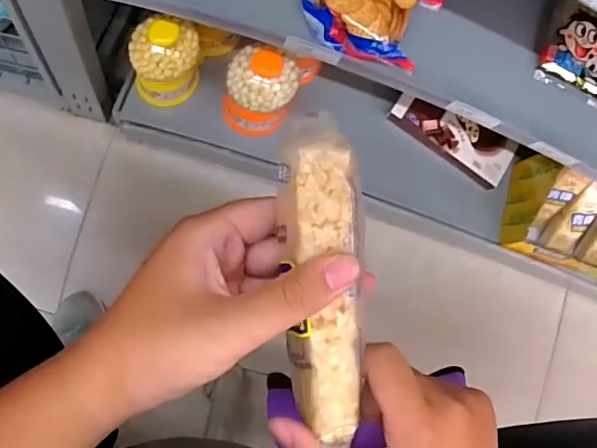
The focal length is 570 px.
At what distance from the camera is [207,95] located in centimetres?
76.0

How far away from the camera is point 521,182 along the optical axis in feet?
2.58

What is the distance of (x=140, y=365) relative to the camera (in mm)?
242

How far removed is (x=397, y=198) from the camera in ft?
2.64

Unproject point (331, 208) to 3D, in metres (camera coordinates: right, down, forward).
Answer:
(0.014, -0.007, 0.255)

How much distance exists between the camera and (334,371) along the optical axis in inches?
10.69

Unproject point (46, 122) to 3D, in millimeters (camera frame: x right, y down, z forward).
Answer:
(-383, -167, 802)

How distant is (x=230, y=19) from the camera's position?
1.665 ft

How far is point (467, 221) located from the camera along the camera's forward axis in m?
0.79

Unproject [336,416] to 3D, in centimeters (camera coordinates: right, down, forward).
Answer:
(1.9, 9.8, 27.9)

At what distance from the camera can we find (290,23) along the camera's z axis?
1.679 feet

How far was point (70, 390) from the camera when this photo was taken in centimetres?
24.0
